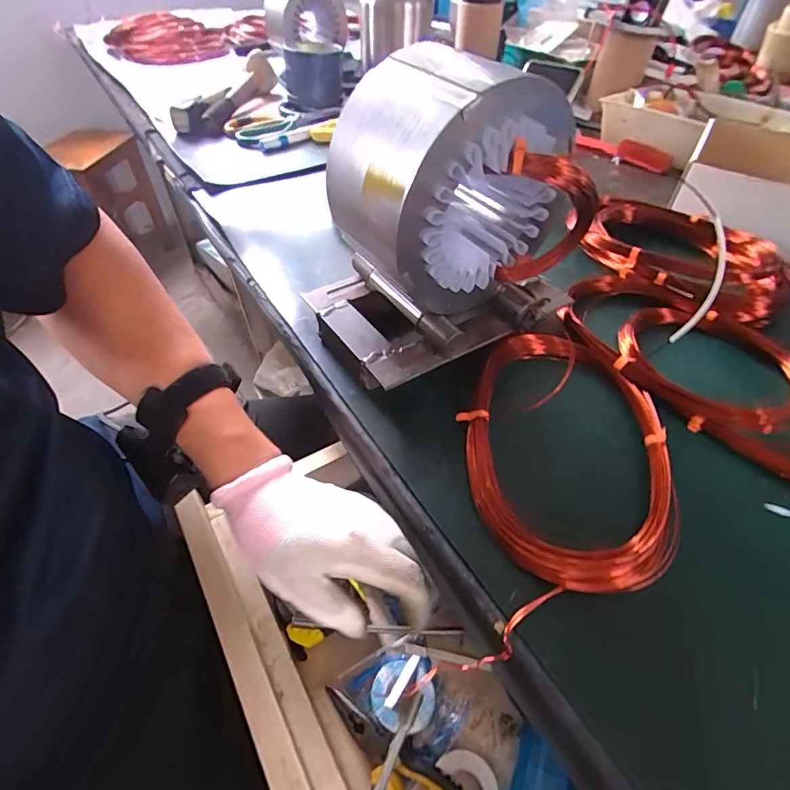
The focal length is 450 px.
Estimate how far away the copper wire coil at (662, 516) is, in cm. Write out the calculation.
Edges: (566, 338), (566, 589)
Physical span ≈ 17.8 cm
Span in the image = 589 − 338 = 251 px
Depth = focal length × physical span ÷ span in the image = 450 × 17.8 ÷ 251 = 31.9 cm
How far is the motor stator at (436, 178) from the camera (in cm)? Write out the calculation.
Edges: (450, 46), (450, 316)
Physical span ≈ 19.4 cm
Span in the image = 316 − 46 = 270 px
Depth = focal length × physical span ÷ span in the image = 450 × 19.4 ÷ 270 = 32.3 cm
